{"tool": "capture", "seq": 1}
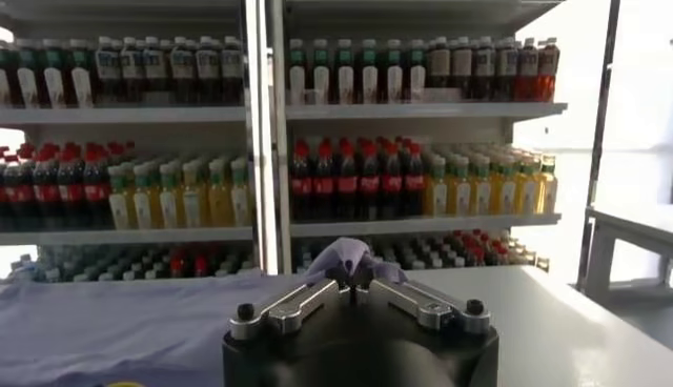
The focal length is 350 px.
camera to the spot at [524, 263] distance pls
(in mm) 1139 mm
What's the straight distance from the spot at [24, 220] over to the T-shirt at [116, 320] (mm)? 910 mm
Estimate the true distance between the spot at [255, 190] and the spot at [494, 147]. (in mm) 910 mm
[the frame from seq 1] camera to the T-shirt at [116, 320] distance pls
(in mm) 431 mm
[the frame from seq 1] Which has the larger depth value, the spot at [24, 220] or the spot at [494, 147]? The spot at [494, 147]
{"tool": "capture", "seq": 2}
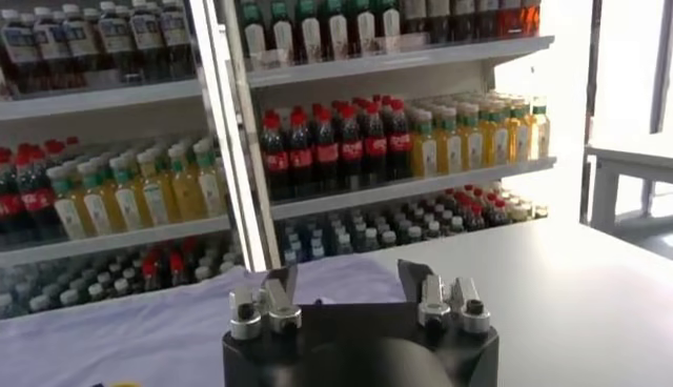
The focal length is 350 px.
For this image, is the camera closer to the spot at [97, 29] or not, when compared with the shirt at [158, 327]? No
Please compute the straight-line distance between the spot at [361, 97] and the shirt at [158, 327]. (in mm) 1074 mm
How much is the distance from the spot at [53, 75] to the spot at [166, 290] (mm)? 775 mm
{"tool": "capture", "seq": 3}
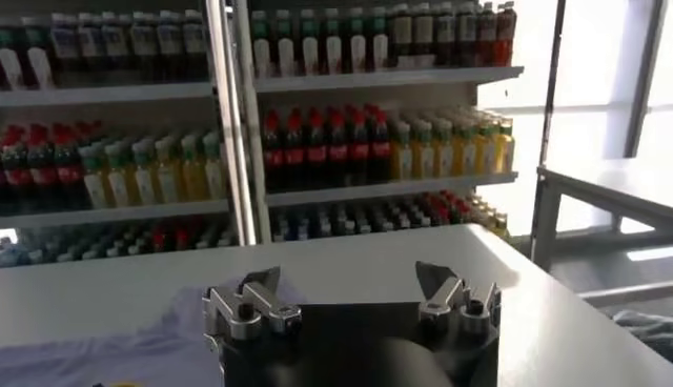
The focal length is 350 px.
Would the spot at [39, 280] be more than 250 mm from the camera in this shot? Yes
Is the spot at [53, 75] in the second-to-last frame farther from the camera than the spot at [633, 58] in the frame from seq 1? No
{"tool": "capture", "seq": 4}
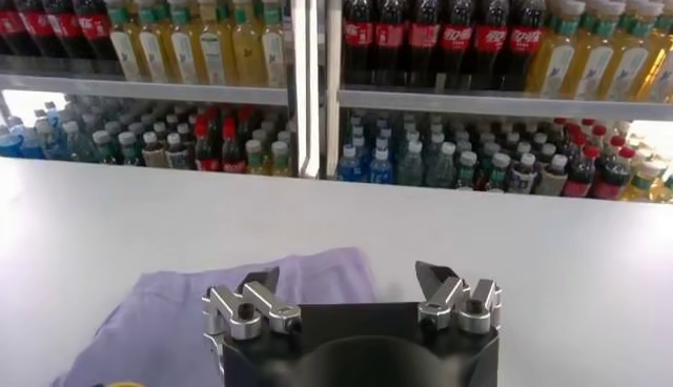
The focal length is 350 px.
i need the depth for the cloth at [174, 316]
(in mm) 202 mm
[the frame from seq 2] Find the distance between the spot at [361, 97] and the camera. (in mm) 1272 mm
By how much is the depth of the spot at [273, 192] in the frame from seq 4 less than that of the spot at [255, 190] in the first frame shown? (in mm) 641 mm
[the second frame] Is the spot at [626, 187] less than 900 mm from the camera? No
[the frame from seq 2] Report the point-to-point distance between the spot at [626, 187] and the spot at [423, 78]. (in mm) 1579 mm
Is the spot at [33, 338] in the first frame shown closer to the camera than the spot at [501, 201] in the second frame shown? Yes
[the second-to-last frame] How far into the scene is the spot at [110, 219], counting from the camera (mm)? 1080 mm
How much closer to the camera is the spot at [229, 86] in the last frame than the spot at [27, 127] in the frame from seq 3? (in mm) 469 mm
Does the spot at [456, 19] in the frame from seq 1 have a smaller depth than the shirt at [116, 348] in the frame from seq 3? No
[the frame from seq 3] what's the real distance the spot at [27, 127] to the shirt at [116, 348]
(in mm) 1366 mm
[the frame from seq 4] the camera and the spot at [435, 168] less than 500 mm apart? No
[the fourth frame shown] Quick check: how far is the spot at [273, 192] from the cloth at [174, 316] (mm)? 136 mm
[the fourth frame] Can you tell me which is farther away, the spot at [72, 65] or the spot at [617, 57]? The spot at [72, 65]
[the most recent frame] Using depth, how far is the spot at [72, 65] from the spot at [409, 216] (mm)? 983 mm
